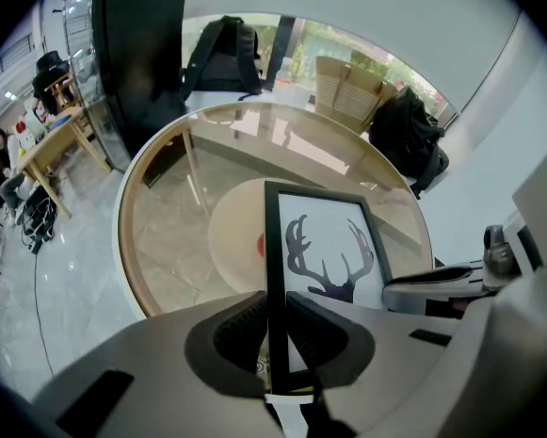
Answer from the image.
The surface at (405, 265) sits 0.308 m from the camera.
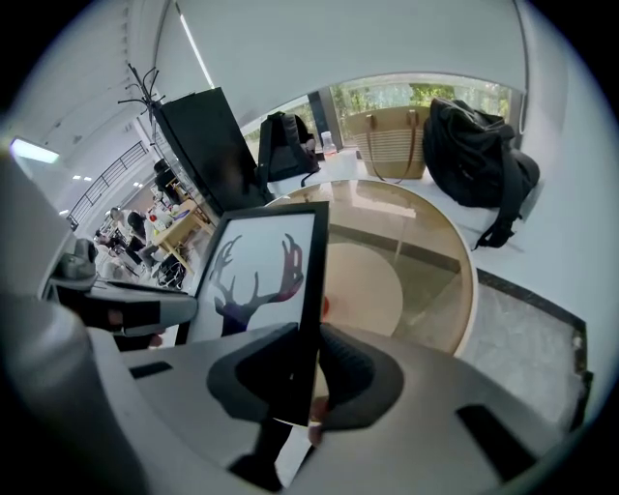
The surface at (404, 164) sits 0.449 m from the camera.
